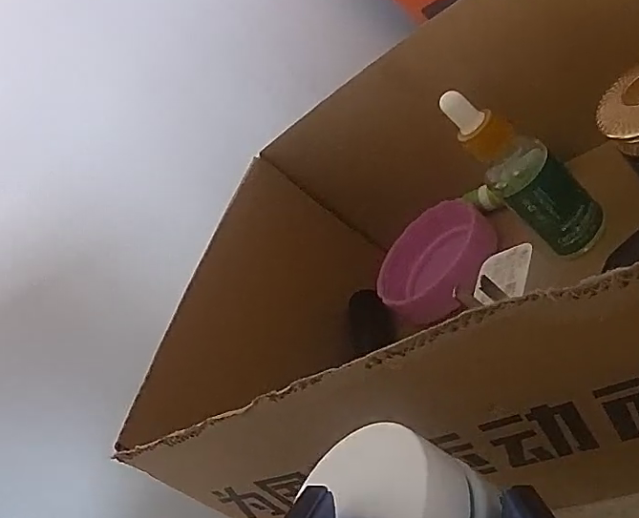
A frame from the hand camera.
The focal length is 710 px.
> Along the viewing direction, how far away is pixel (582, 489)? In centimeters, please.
about 21.4 cm
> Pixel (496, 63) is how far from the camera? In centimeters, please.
about 33.4 cm
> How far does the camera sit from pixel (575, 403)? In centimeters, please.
about 17.4 cm
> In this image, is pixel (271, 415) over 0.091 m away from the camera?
yes
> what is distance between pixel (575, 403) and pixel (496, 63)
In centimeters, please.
about 21.0 cm
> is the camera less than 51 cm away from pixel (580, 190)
yes
